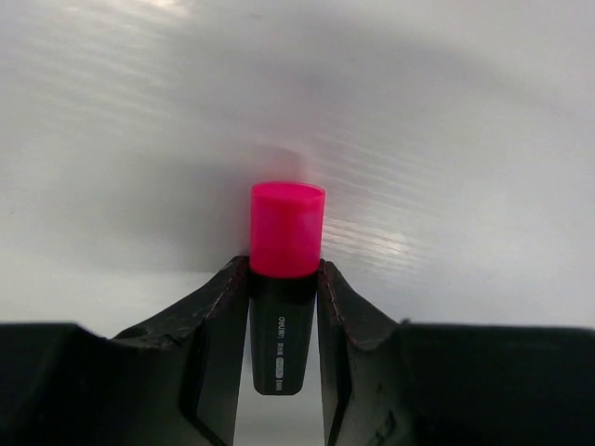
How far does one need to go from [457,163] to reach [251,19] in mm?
96

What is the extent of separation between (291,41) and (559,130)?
11.8 cm

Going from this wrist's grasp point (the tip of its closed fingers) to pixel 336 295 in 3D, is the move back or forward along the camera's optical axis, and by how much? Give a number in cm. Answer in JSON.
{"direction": "back", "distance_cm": 4.5}

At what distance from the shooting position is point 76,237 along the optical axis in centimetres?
13.2

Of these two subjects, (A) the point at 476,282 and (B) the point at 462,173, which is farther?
(A) the point at 476,282

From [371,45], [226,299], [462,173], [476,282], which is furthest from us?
[476,282]

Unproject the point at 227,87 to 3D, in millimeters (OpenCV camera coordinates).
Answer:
(-23, -46, 120)

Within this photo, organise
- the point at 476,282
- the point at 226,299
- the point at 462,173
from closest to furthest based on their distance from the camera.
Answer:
the point at 226,299, the point at 462,173, the point at 476,282

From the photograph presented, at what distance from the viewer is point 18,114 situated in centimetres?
11.2

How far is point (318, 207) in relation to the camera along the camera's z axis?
0.129 meters

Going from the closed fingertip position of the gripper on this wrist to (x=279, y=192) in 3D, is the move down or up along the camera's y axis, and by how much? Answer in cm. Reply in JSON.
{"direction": "up", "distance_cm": 2.8}

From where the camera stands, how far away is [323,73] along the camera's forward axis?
12.4 centimetres

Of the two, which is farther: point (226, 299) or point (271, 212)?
point (271, 212)

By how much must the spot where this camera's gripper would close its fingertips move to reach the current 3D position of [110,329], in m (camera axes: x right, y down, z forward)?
(-0.072, 0.026, 0.002)

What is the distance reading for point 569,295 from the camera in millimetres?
197

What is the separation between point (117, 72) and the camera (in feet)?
0.366

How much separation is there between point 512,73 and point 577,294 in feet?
0.439

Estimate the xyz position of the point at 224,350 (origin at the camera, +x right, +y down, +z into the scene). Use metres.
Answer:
(-0.018, 0.031, 0.090)

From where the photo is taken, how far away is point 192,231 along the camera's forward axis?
0.140m

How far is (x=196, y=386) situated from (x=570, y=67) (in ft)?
0.557

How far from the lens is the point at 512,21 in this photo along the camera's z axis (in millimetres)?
128

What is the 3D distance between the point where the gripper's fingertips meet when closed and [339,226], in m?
0.029

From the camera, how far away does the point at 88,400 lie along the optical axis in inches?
1.53

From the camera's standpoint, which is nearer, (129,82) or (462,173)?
(129,82)

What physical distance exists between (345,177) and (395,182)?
0.022 metres

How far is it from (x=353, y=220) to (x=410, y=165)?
31 millimetres

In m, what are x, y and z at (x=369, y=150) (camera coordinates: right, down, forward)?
(0.027, -0.029, 0.139)
